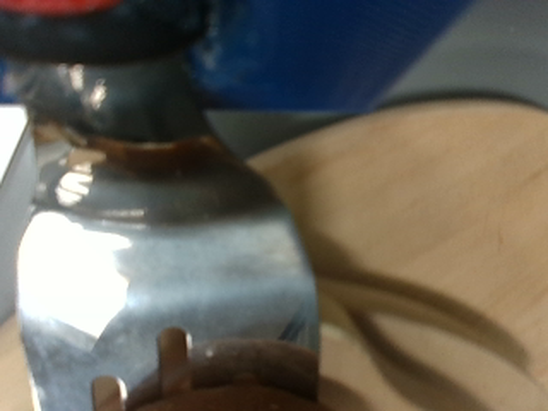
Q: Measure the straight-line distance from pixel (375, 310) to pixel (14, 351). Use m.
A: Roughly 0.075 m
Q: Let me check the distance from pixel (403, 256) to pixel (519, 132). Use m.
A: Roughly 0.037 m
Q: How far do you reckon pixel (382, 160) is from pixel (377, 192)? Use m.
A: Roughly 0.007 m
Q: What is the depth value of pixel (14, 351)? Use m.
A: Roughly 0.110 m
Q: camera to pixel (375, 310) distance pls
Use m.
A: Roughly 0.105 m
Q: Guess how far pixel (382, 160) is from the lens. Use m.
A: Roughly 0.112 m
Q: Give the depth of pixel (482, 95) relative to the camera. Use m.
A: Roughly 0.131 m
